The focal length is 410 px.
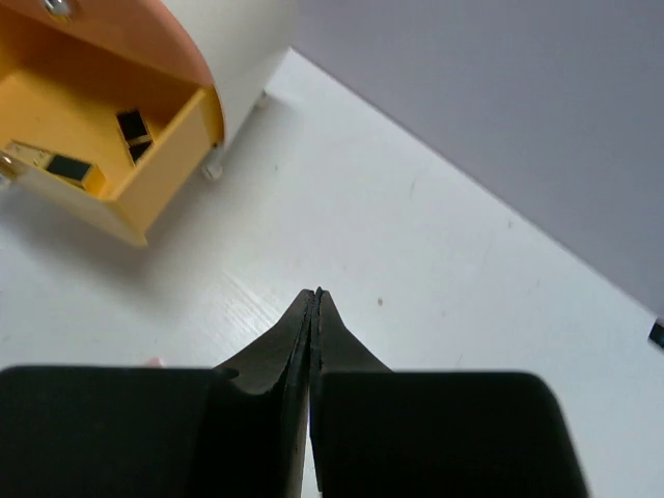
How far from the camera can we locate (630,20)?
31.8 centimetres

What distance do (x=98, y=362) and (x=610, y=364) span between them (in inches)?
21.77

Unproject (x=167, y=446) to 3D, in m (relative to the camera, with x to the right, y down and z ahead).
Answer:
(-0.012, 0.014, 0.030)

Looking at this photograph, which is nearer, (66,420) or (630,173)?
(66,420)

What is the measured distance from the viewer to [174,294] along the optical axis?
1.406ft

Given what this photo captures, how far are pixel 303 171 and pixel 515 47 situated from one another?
263 mm

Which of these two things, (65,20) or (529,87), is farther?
(529,87)

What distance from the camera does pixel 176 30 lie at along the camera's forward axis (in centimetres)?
28.6

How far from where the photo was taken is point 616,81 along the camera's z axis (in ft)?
1.156

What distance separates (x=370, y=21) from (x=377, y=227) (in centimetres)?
24.2

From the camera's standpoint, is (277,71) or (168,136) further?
(277,71)

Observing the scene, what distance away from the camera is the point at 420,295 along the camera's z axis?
464mm

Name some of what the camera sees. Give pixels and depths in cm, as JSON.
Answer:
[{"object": "stick", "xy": [52, 163], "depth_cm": 33.5}]

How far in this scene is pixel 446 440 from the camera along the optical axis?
30 mm

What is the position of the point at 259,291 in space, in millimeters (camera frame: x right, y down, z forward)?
(-79, 39, 442)

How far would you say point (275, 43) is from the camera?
400mm

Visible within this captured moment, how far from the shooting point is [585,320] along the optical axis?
0.480m

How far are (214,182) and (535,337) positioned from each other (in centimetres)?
41.7
